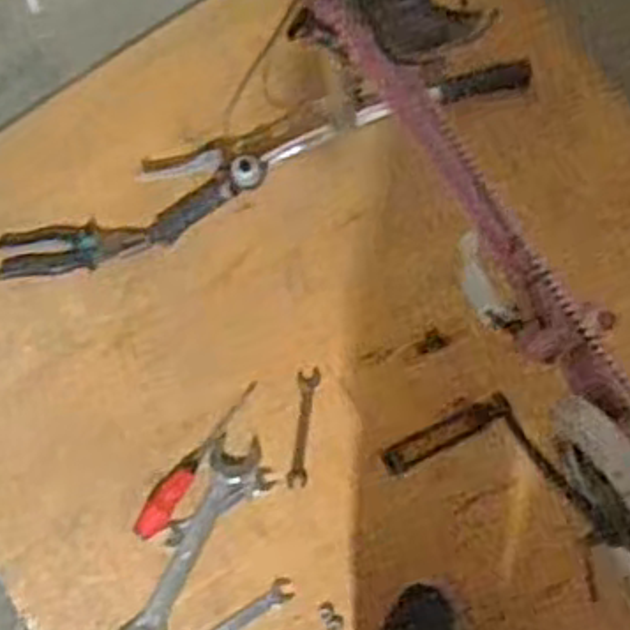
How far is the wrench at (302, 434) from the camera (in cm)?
128.3
